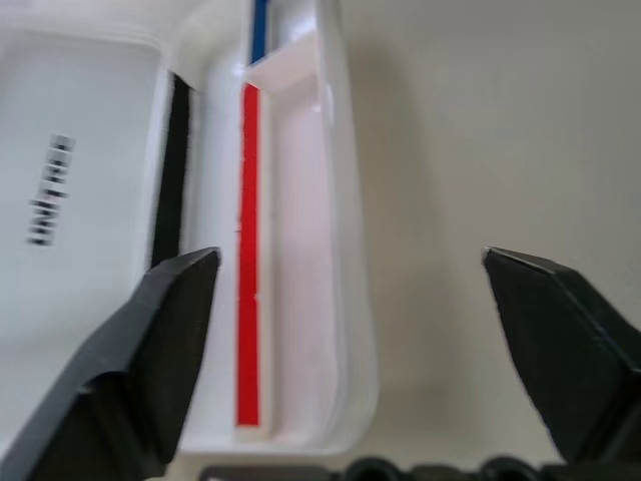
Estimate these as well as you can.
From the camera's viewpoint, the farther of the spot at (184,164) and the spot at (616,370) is the spot at (184,164).
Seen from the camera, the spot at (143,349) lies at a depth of 2.5 inches.
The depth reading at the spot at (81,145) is 6.4 inches.
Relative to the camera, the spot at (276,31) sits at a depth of 7.4 inches.
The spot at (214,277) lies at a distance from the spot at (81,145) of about 4.3 inches.
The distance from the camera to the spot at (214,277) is 3.9 inches.
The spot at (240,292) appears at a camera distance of 5.8 inches.
